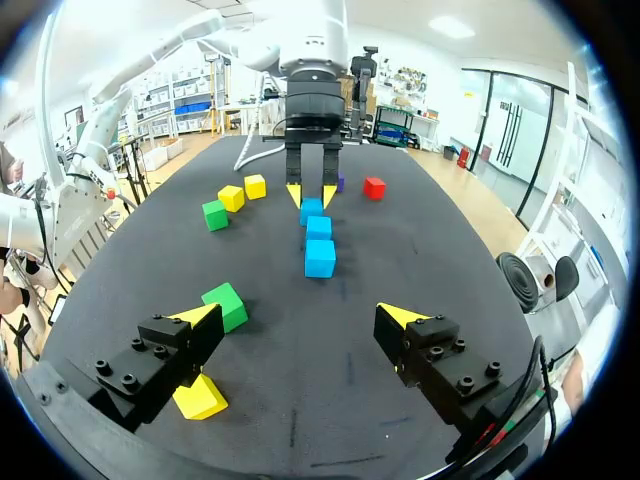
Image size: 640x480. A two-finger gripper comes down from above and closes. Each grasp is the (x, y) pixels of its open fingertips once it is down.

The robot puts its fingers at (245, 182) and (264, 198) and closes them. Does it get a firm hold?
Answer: No

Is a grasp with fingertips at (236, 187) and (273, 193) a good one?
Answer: No

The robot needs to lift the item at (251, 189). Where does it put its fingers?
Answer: [[240, 193], [269, 188]]

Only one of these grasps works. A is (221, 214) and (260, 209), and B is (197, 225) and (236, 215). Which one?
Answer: B

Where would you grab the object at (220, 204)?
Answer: [[199, 224], [232, 215]]

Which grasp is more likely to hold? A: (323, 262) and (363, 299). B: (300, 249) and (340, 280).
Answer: B

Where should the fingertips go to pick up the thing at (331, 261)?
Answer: [[295, 262], [341, 264]]

